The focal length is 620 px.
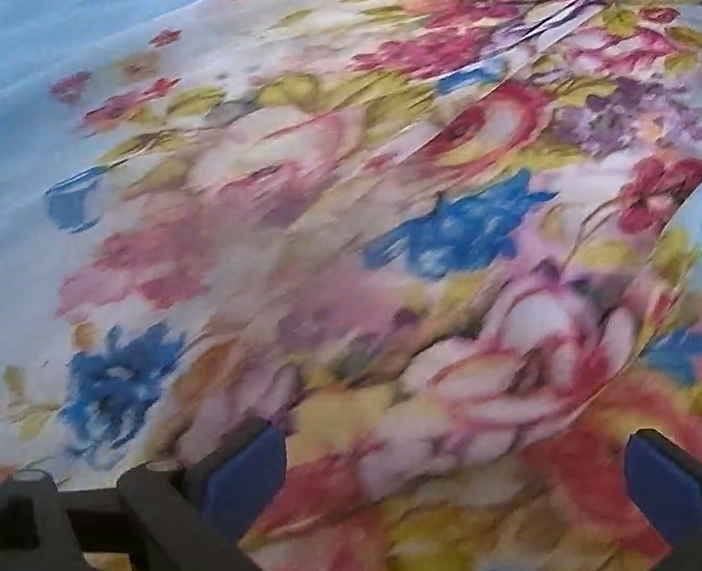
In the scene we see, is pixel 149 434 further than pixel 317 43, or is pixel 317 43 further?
pixel 317 43

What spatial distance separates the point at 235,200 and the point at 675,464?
20.2cm

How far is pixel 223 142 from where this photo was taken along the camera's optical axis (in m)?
0.275

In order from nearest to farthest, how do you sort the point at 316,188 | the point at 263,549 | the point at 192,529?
the point at 192,529, the point at 263,549, the point at 316,188

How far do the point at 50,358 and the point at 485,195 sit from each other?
0.187m

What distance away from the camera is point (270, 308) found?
22.6 cm

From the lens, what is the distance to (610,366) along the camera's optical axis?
199 millimetres

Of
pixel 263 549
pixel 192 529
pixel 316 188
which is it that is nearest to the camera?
pixel 192 529

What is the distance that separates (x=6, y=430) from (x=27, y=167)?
0.137m

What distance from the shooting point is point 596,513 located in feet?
0.571

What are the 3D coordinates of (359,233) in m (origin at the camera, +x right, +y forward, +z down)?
(0.003, 0.239, -0.020)

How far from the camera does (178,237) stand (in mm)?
249

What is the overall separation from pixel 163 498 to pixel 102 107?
0.266 meters

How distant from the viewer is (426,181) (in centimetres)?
24.8

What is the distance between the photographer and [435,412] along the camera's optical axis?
0.646 feet

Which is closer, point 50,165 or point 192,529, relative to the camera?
point 192,529

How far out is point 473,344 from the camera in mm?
208

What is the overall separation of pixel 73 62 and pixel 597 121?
0.943 ft

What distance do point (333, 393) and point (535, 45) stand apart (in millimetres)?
199

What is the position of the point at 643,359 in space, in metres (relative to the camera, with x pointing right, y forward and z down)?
(0.102, 0.200, 0.027)

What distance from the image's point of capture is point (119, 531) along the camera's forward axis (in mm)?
89

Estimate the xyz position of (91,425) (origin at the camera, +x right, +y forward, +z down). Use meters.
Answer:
(-0.098, 0.214, 0.051)

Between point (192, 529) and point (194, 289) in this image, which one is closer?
point (192, 529)
